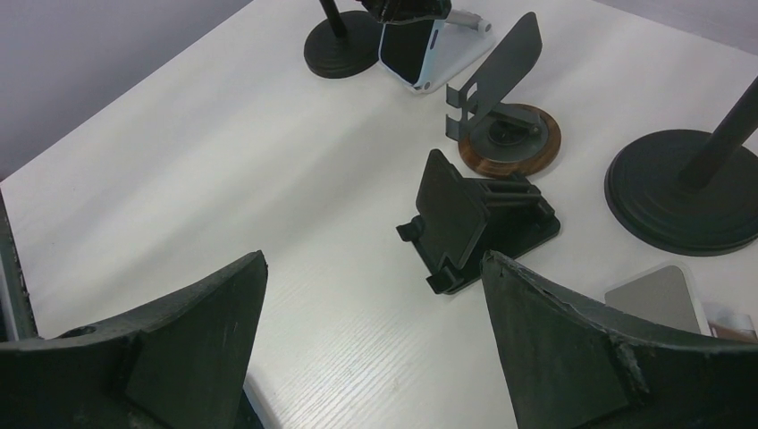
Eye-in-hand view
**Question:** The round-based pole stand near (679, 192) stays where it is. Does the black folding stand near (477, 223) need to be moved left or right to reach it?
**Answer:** Right.

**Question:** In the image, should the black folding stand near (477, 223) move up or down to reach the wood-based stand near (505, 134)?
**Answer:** Up.

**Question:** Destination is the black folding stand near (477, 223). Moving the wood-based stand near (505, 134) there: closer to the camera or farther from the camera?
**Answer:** Closer.

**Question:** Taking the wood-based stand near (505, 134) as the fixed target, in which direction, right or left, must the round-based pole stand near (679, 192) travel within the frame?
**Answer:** Left.

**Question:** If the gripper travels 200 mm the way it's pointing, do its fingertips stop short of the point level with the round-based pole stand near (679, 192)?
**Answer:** No.

